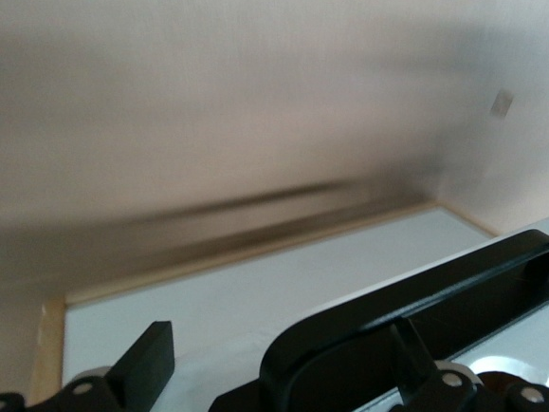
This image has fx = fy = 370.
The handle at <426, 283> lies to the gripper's right.
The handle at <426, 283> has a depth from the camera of 15.1 cm.
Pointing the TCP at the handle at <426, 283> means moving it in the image up.
